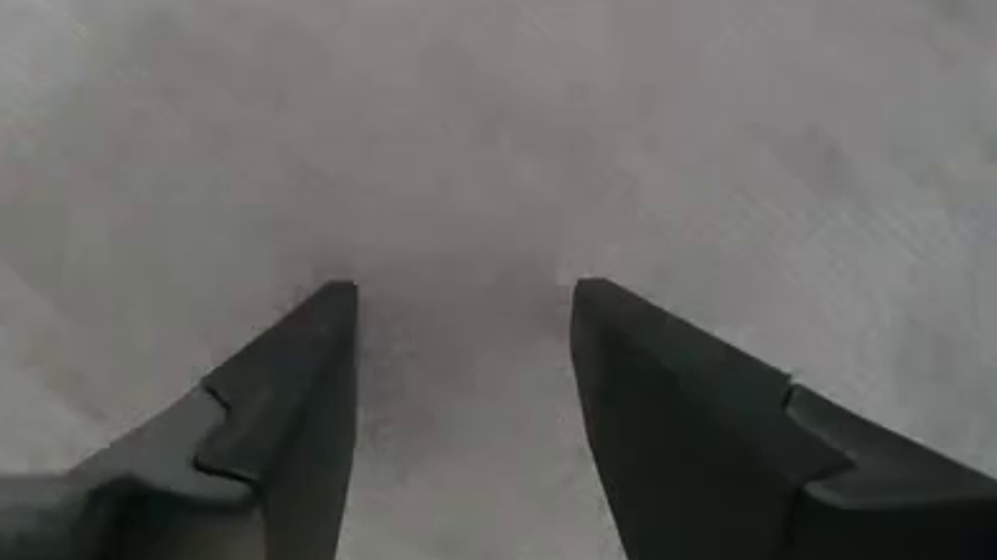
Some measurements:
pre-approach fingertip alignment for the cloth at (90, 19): 5.6 centimeters to the left and 3.6 centimeters up
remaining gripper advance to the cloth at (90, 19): 2.4 centimeters
